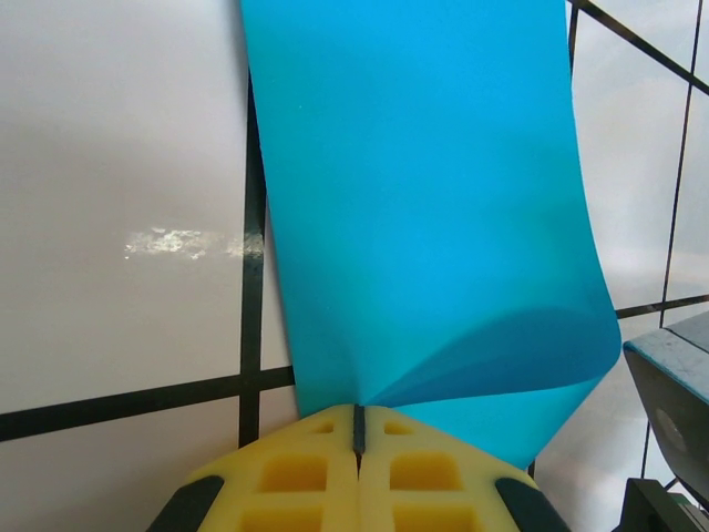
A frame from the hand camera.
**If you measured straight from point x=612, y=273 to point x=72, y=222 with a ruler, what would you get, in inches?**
approx. 6.7 inches

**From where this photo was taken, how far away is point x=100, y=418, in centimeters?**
approx. 6.6 centimeters

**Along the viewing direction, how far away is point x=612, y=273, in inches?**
approx. 6.4 inches

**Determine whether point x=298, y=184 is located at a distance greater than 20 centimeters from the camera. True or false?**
false

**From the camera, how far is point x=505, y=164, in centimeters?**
approx. 11.5 centimeters

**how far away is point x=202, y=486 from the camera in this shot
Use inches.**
approx. 2.4 inches

